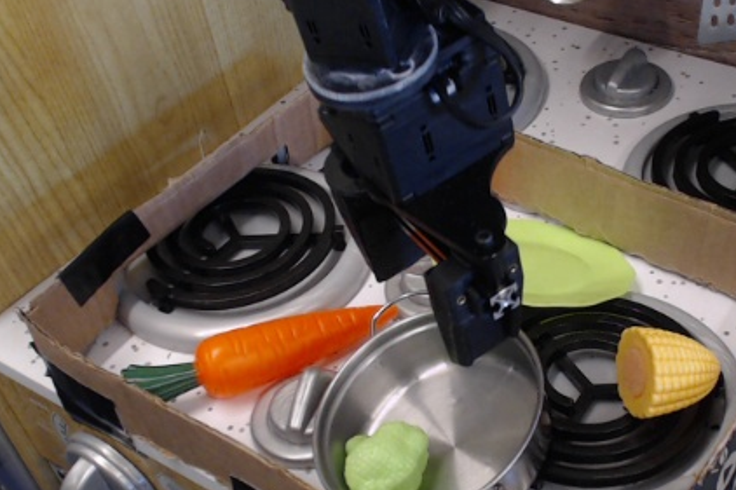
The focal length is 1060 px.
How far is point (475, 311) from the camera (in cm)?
33.7
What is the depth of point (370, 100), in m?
0.293
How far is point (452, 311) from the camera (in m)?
0.333
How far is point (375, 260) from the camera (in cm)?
39.2
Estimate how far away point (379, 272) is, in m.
0.397
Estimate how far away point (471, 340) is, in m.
0.348
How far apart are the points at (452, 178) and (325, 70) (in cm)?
5.3
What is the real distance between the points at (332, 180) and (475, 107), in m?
0.069
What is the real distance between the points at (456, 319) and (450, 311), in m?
0.004
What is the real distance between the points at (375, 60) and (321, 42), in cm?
1.6
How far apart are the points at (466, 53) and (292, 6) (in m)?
0.052
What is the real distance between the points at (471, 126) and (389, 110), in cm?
3.2
